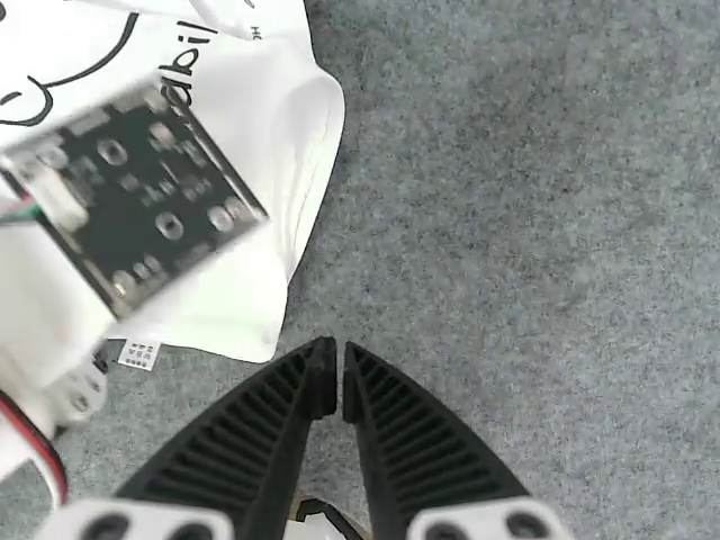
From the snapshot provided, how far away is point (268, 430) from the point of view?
0.319 ft

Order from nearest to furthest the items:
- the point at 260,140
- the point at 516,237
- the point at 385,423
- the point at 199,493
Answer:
the point at 199,493
the point at 385,423
the point at 260,140
the point at 516,237

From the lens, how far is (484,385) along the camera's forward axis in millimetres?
271

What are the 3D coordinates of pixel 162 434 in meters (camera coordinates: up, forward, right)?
(-0.085, 0.262, -0.107)

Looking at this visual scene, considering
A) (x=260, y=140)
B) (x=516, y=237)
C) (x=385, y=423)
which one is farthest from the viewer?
(x=516, y=237)

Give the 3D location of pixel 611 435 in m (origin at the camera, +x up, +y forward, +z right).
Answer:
(-0.091, 0.280, 0.132)

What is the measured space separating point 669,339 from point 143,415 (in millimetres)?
281

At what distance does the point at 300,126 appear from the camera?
228 mm

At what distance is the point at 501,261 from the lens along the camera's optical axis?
0.26 meters

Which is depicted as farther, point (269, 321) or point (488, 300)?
point (488, 300)

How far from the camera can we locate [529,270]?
0.27 m

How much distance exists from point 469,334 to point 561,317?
0.05 m

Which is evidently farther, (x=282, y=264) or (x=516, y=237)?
(x=516, y=237)

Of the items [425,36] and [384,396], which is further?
[425,36]

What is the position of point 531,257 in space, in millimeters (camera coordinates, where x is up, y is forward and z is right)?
(7, 264, 84)

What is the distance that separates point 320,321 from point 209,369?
0.201 ft

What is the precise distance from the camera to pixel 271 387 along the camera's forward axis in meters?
0.11

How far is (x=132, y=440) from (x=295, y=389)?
19.0 cm

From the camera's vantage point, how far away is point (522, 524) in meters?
0.07

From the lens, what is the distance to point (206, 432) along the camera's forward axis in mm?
95

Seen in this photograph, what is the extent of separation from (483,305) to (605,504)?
0.443 ft

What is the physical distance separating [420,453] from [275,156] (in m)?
0.17

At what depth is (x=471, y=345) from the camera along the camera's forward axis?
0.877ft
